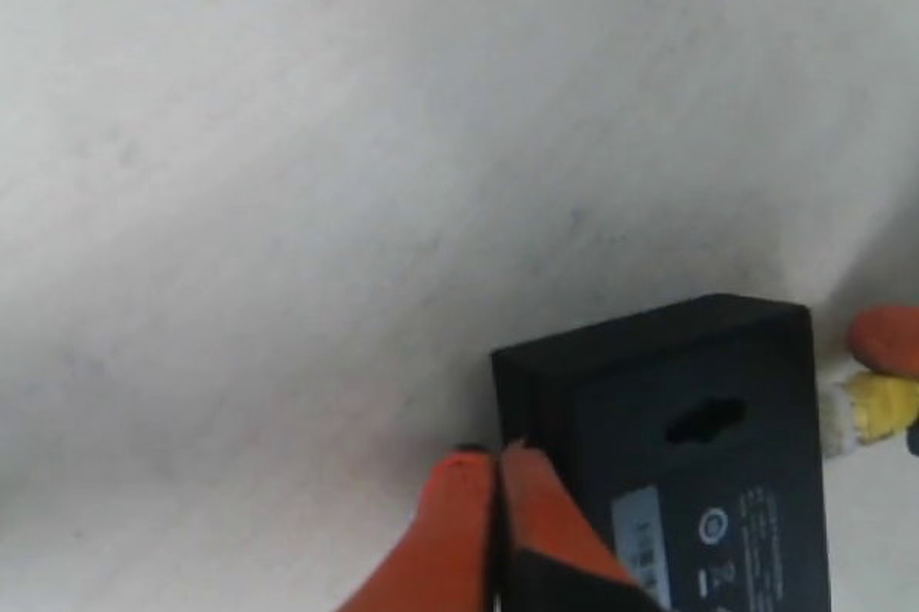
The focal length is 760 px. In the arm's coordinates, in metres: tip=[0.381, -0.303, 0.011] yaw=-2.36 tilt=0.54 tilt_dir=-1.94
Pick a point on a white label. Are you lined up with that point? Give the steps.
White label: at (639, 535)
Going straight down, the gripper lands at: (469, 475)
Offset right in the image ≈ 0.017 m
Offset up in the image ≈ -0.004 m
Image right, in the arm's axes = (cos(yaw), sin(yaw)) = (cos(-2.36), sin(-2.36)) = (-0.710, -0.704)
Image up, in the arm's axes = (-sin(yaw), cos(yaw)) = (0.704, -0.710)
Move = offset right * image right + offset up * image up = 0.017 * (-0.710, -0.704) + (-0.004) * (0.704, -0.710) = (-0.015, -0.009) m
Target = tip + move = (0.381, -0.303) + (-0.015, -0.009) = (0.366, -0.312) m
Length of the move = sqrt((-0.015)^2 + (-0.009)^2) = 0.017 m
Lined up (within 0.02 m)? 0.017 < 0.02, so yes
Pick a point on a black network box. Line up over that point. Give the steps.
Black network box: at (673, 415)
Going straight down, the gripper lands at: (469, 475)
Offset right in the image ≈ 0.023 m
Offset up in the image ≈ 0.014 m
Image right, in the arm's axes = (cos(yaw), sin(yaw)) = (cos(-2.36), sin(-2.36)) = (-0.710, -0.704)
Image up, in the arm's axes = (-sin(yaw), cos(yaw)) = (0.704, -0.710)
Move = offset right * image right + offset up * image up = 0.023 * (-0.710, -0.704) + 0.014 * (0.704, -0.710) = (-0.006, -0.026) m
Target = tip + move = (0.381, -0.303) + (-0.006, -0.026) = (0.375, -0.329) m
Length of the move = sqrt((-0.006)^2 + (-0.026)^2) = 0.027 m
Lined up to begin with (within 0.02 m)? 0.027 >= 0.02, so no
